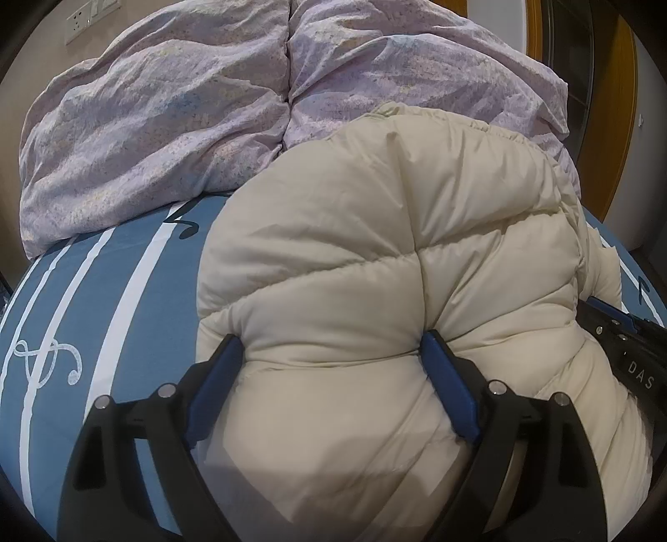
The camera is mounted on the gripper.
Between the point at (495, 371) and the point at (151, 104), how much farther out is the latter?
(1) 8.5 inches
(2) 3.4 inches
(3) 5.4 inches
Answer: (3)
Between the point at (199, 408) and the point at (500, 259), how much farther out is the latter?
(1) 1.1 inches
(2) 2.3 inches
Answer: (1)
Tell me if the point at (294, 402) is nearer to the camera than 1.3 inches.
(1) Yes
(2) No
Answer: (2)
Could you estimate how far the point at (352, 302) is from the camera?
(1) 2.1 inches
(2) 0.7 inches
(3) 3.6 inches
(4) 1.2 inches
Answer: (3)
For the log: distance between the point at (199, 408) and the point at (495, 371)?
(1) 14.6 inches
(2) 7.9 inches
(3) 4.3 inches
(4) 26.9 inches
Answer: (3)
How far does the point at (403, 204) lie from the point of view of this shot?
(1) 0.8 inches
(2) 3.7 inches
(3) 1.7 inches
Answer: (2)
